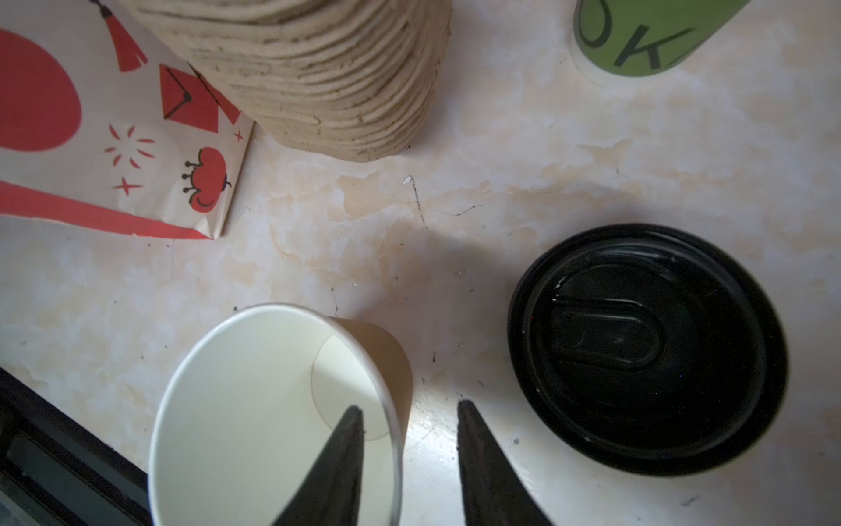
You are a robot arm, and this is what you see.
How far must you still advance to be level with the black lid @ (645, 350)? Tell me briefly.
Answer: Approximately 4.3cm.
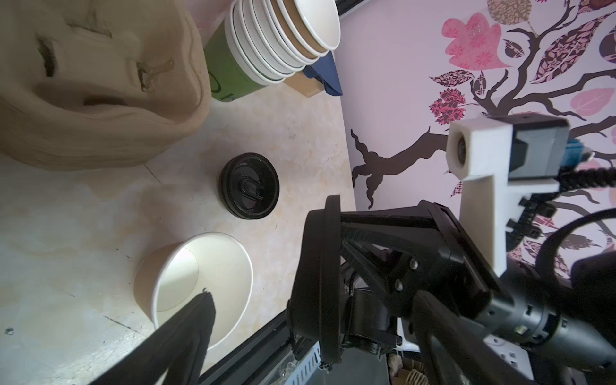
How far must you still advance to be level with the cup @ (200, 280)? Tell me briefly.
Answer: Approximately 12.0cm.
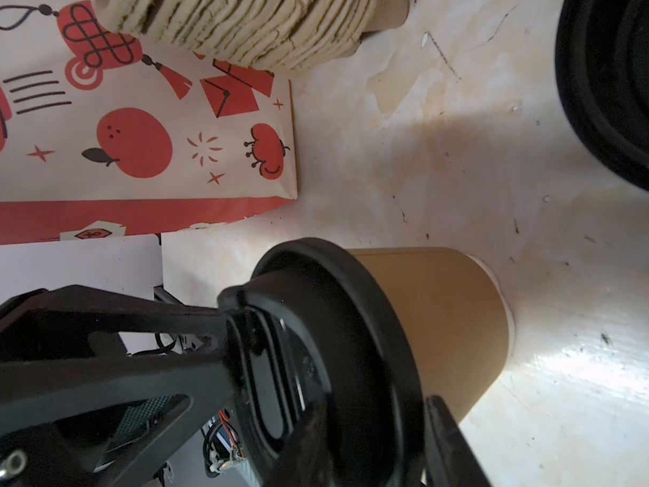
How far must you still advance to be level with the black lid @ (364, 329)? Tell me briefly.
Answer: Approximately 1.3cm.
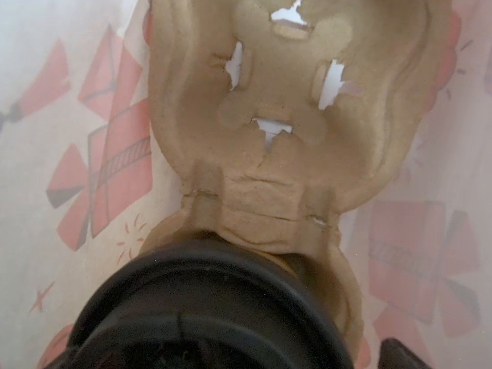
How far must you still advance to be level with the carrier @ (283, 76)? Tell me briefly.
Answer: Approximately 7.9cm.
